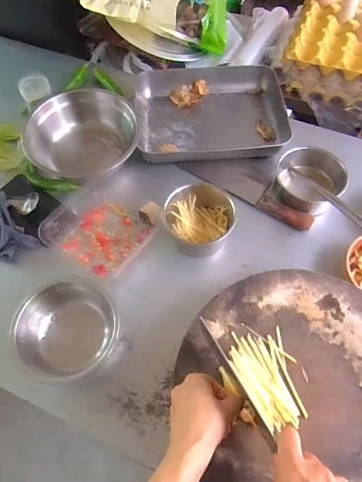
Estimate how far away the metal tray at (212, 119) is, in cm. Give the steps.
Edge pixels: (136, 117), (287, 109)
True size ≈ 31.4 cm
Apparent size = √((287 - 136)² + (117 - 109)²) = 151 px
Focal length ≈ 380 px
Depth = focal length · true size / apparent size = 380 · 31.4 / 151 = 79.0 cm
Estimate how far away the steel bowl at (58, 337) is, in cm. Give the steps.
Edge pixels: (10, 331), (119, 331)
True size ≈ 16.0 cm
Apparent size = 119 - 10 = 109 px
Depth = focal length · true size / apparent size = 380 · 16.0 / 109 = 55.8 cm
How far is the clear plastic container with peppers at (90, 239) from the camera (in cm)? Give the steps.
Edge pixels: (37, 232), (156, 232)
True size ≈ 20.3 cm
Apparent size = 156 - 37 = 119 px
Depth = focal length · true size / apparent size = 380 · 20.3 / 119 = 64.8 cm
